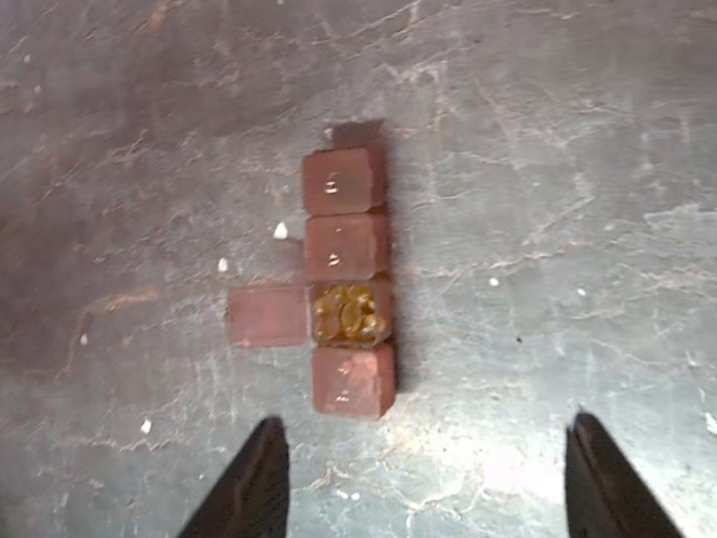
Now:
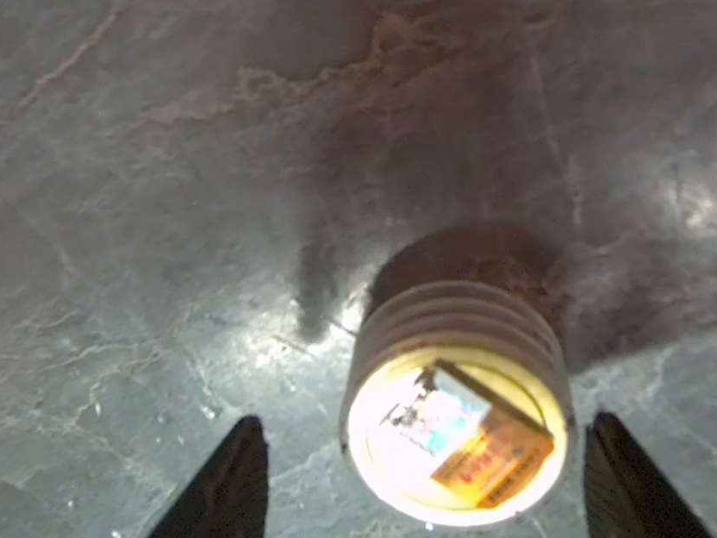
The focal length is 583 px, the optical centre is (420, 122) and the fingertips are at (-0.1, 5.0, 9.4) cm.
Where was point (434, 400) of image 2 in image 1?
out of view
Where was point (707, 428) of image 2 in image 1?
out of view
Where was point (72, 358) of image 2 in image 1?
[585, 110]
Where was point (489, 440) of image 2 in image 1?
out of view
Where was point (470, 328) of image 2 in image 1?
out of view
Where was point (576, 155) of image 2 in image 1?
out of view
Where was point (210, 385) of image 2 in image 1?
[645, 147]
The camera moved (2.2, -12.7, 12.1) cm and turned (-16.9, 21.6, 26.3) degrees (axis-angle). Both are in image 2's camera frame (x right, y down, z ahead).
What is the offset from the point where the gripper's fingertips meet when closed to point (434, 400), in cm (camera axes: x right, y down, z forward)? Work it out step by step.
In image 1: out of view, so can't triangulate
Depth ~ 9.2 cm
Right of the camera ~ 0.2 cm
Down from the camera ~ 4.1 cm
From the fingertips = (right, down, depth) - fingertips = (0.2, 4.1, 9.2) - (-0.1, 5.0, 9.4) = (0.3, -0.9, -0.2) cm
Is that point where the fingertips would close? yes
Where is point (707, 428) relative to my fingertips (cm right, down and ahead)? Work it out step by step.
In image 1: out of view, so can't triangulate
Depth ~ 11.0 cm
Right of the camera ~ 5.5 cm
Down from the camera ~ 5.4 cm
From the fingertips = (right, down, depth) - fingertips = (5.5, 5.4, 11.0) - (-0.1, 5.0, 9.4) = (5.6, 0.4, 1.6) cm
Is that point where the fingertips would close? no
